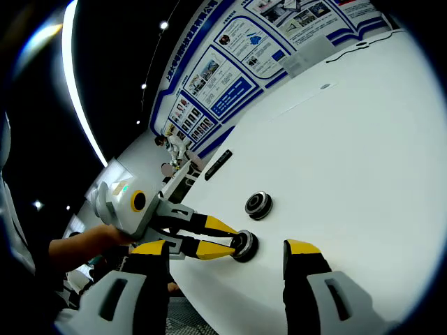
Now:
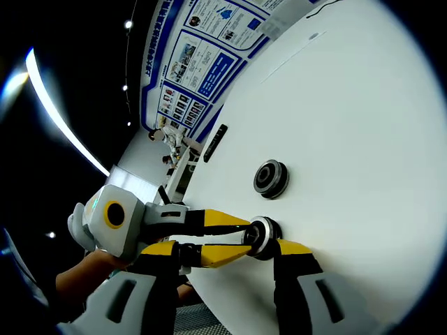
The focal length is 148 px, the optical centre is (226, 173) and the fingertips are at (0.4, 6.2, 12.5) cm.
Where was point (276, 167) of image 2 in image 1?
[264, 197]
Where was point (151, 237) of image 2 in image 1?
[159, 226]
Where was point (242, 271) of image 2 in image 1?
[221, 269]
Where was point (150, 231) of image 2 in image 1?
[159, 221]
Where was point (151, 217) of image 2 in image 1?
[163, 210]
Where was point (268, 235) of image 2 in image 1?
[248, 245]
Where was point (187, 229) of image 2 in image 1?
[189, 227]
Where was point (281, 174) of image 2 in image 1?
[266, 203]
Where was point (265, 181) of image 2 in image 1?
[254, 206]
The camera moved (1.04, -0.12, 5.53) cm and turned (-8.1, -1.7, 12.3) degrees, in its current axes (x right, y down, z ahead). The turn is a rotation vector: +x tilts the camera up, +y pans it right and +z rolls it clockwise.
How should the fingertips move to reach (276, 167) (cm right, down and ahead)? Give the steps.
Same point in image 1: (264, 197)
Lens distortion: small
Corrected for the turn = (264, 197) rotated by (8.1, 1.7, -12.3) degrees = (270, 167)
Parallax in x = 270 - 276 = -6 px, too small to triangulate
Estimated depth: about 15.2 cm
Right of the camera: about 5.4 cm
Down from the camera: about -0.6 cm
Offset = (right, down, depth) - fingertips = (5.4, -0.6, 15.2) - (0.4, 6.2, 12.5) = (5.0, -6.8, 2.7) cm
Between the fingers? no
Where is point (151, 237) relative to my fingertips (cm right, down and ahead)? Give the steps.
Same point in image 1: (159, 226)
Lens distortion: too large to triangulate
Estimated depth: about 14.8 cm
Right of the camera: about -9.0 cm
Down from the camera: about 7.7 cm
Offset = (right, down, depth) - fingertips = (-9.0, 7.7, 14.8) - (0.4, 6.2, 12.5) = (-9.4, 1.5, 2.3) cm
Between the fingers? no
